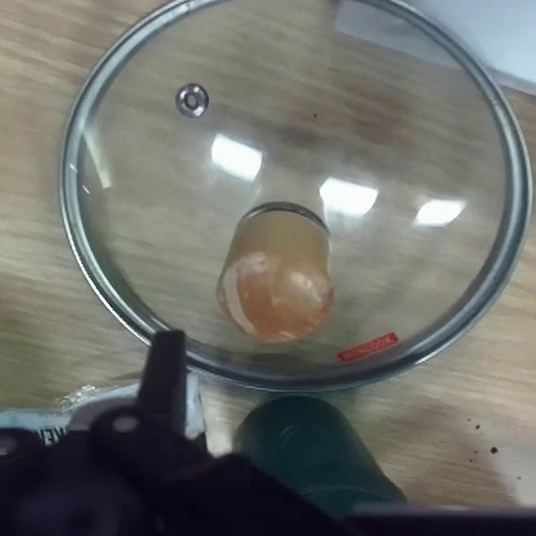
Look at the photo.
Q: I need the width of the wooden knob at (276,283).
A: 35mm
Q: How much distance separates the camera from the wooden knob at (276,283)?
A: 220mm
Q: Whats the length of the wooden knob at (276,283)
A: 50mm
